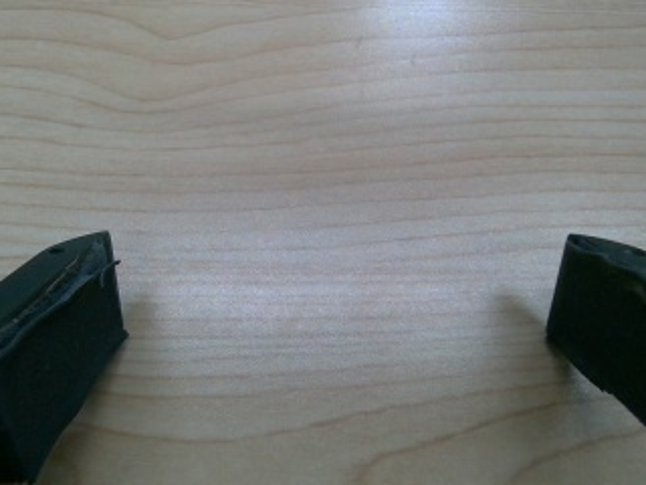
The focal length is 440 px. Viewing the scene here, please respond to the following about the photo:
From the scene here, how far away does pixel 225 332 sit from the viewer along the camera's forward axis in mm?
125

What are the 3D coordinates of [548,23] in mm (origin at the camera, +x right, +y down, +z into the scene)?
(91, -89, 184)

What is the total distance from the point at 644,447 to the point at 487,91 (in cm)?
12.1

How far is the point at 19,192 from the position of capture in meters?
0.14

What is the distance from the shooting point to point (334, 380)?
0.12 meters

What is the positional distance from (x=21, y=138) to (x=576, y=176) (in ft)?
0.64

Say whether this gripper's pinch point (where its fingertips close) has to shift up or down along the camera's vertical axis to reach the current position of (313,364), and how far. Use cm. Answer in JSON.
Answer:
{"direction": "down", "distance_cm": 2.7}

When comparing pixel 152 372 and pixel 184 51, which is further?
pixel 184 51

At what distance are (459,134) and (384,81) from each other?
0.03 m

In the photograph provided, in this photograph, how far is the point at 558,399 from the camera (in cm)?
12.4

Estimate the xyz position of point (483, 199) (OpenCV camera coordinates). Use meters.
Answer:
(0.052, -0.014, 0.148)

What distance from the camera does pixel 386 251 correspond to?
0.454ft

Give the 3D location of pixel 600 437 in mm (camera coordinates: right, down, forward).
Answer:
(73, 51, 120)

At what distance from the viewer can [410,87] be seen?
166 mm

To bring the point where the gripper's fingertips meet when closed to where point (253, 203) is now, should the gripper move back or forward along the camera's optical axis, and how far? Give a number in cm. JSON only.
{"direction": "forward", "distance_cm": 2.9}

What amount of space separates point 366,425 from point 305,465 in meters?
0.02

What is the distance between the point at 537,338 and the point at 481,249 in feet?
0.10

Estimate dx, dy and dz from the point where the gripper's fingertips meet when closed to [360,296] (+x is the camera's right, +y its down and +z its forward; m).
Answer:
(0.010, 0.008, 0.018)

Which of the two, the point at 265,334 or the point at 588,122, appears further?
the point at 588,122

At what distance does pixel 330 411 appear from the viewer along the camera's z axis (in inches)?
4.67

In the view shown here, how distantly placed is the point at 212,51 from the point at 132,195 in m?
0.07

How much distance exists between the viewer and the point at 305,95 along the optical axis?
16.2 centimetres

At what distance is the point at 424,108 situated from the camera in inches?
6.39

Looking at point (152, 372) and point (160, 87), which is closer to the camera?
point (152, 372)

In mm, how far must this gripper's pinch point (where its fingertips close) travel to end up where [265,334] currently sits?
28
